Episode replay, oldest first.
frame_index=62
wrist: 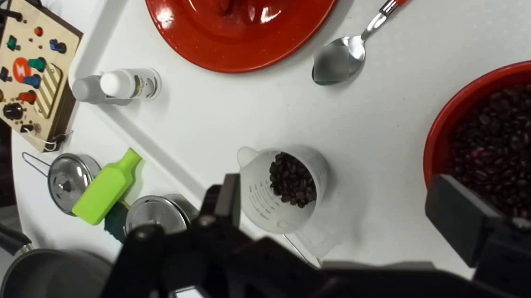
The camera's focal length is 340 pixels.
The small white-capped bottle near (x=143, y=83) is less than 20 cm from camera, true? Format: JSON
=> {"value": false}
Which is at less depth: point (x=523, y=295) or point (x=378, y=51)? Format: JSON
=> {"value": "point (x=523, y=295)"}
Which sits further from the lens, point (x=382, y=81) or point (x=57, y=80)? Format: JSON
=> {"value": "point (x=57, y=80)"}
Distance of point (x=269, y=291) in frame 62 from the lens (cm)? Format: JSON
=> {"value_cm": 8.4}
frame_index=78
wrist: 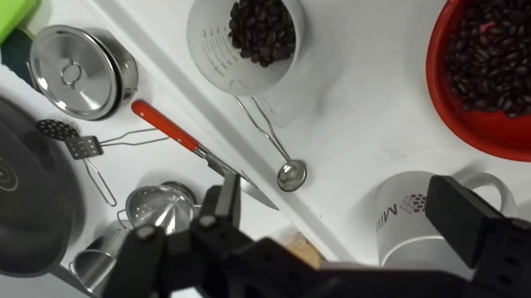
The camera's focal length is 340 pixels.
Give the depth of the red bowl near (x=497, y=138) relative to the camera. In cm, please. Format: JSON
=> {"value_cm": 26.1}
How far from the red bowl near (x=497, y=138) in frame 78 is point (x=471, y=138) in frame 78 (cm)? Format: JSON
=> {"value_cm": 2.3}
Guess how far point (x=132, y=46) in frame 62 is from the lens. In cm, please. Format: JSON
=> {"value_cm": 47.6}
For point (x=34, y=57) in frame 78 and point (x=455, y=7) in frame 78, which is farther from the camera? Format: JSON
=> {"value": "point (x=34, y=57) in frame 78"}
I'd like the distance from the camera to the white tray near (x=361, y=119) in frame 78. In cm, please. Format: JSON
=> {"value_cm": 33.3}
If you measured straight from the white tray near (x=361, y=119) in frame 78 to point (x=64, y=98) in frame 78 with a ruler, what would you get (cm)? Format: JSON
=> {"value_cm": 31.5}
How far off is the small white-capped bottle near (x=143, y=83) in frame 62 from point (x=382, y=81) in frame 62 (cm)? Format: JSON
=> {"value_cm": 29.0}
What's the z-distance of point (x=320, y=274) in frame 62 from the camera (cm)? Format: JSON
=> {"value_cm": 8.7}
